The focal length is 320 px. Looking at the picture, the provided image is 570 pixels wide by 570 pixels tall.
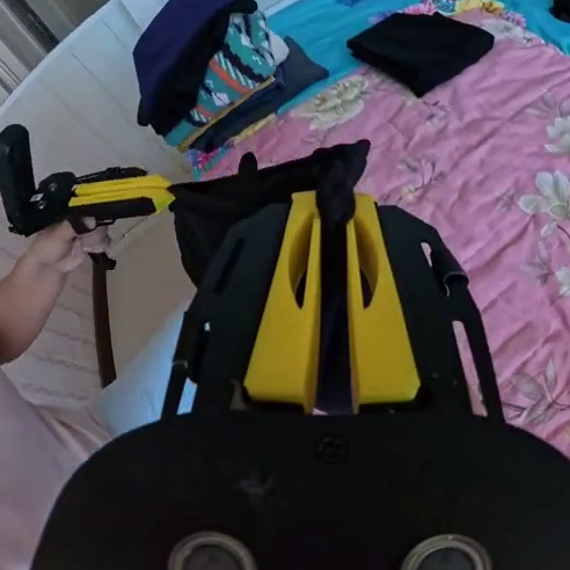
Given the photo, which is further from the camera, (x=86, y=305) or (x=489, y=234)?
(x=86, y=305)

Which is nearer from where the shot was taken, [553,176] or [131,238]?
[553,176]

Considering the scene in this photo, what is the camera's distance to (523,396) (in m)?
0.364

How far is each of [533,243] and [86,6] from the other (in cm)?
162.8

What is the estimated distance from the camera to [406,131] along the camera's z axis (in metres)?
0.558

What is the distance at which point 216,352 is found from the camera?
2.91 inches

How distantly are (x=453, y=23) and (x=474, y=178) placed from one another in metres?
0.441

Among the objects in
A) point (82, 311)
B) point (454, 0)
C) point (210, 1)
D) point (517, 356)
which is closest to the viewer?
point (517, 356)

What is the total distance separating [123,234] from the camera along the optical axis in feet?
6.265

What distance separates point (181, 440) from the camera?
57 millimetres

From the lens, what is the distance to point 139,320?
168.5 cm

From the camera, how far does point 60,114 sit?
1.117 meters

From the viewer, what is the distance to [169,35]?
1.823ft

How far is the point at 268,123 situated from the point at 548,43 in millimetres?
747

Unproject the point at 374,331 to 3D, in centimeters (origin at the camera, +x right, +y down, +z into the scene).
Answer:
(2.0, 1.1, 7.3)

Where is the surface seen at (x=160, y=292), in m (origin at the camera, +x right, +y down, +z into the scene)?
(-0.658, 0.061, 1.691)

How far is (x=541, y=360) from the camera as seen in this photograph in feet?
1.197

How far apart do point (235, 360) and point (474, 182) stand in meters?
0.547

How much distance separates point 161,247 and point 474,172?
5.517 ft

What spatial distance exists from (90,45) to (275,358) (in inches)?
58.28

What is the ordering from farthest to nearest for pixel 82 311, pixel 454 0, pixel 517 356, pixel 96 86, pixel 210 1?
pixel 82 311 → pixel 96 86 → pixel 454 0 → pixel 210 1 → pixel 517 356

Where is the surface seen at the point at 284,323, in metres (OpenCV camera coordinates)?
(0.000, 0.009, 0.077)

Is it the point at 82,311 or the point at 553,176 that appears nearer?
the point at 553,176
